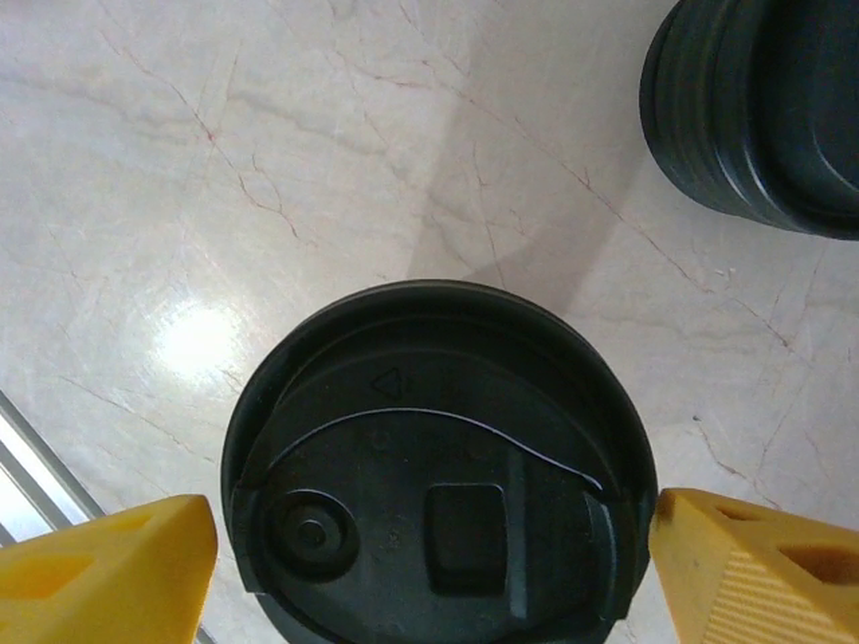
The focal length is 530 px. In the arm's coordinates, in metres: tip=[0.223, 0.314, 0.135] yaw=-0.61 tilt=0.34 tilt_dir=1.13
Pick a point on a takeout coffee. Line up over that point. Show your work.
Takeout coffee: pixel (432, 456)
Where the gripper would land: (431, 522)
Gap right in the picture: about 0.000 m
Gap up in the picture: about 0.014 m
Picture right, in the arm's axes = (cos(yaw), sin(yaw)) = (cos(-0.61), sin(-0.61)) = (0.820, -0.573)
Picture up, in the arm's axes = (-sin(yaw), cos(yaw)) = (0.573, 0.820)
Move = gap right * picture right + gap up * picture up = 0.000 * (0.820, -0.573) + 0.014 * (0.573, 0.820) = (0.008, 0.011) m
Goal = tip + move = (0.223, 0.314) + (0.008, 0.011) = (0.231, 0.325) m
Length of the move = sqrt(0.008^2 + 0.011^2) = 0.014 m
Lined up before the move (within 0.02 m)? 0.014 < 0.02, so yes
